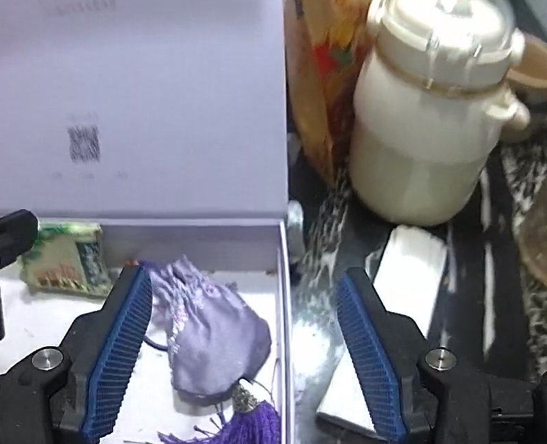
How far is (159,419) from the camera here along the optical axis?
0.218 meters

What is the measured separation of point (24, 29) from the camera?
19.6cm

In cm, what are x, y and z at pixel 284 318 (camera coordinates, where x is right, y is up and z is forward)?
(0.6, -4.9, 21.3)

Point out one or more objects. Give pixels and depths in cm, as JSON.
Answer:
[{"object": "cluttered tabletop", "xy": [482, 245], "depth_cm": 28.5}, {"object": "lilac pouch", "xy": [212, 335], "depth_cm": 21.4}, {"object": "white box", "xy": [284, 314], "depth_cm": 21.2}]

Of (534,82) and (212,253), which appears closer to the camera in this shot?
(212,253)

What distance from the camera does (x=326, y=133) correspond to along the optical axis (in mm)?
280

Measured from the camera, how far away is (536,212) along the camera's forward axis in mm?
255

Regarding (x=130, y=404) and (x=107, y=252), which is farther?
(x=107, y=252)

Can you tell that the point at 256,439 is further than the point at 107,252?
No

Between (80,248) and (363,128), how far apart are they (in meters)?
0.185

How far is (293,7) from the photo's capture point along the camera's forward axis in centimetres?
21.8

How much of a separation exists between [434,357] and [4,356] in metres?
0.264

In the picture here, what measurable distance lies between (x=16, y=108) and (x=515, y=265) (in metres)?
0.345

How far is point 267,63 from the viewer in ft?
0.669

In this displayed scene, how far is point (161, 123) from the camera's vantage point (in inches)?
8.40

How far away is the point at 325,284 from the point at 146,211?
0.398 feet

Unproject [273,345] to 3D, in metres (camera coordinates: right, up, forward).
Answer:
(0.001, -0.073, 0.243)

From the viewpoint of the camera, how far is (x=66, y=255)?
238 millimetres
